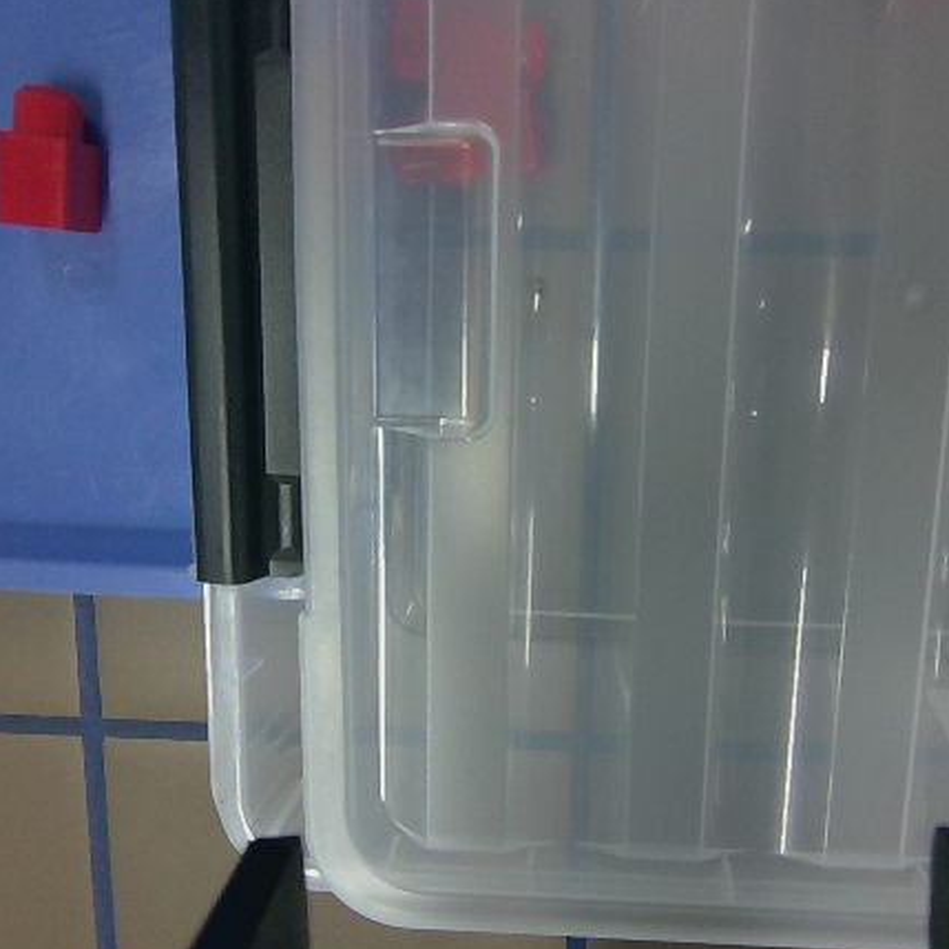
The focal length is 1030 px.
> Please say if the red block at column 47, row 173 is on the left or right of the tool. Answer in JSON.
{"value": "left"}
